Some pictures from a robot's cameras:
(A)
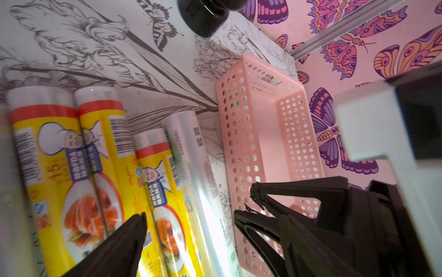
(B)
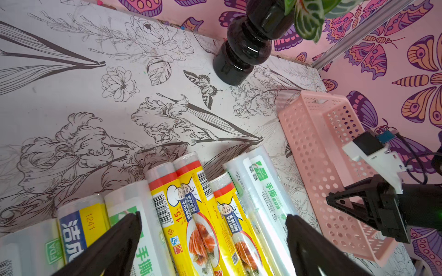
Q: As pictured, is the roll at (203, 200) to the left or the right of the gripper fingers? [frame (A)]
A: left
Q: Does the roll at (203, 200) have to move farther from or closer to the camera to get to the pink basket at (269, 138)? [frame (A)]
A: farther
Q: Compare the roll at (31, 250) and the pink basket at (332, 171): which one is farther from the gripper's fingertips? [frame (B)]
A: pink basket
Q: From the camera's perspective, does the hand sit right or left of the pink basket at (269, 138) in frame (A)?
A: left
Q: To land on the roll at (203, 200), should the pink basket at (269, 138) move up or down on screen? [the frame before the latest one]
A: down
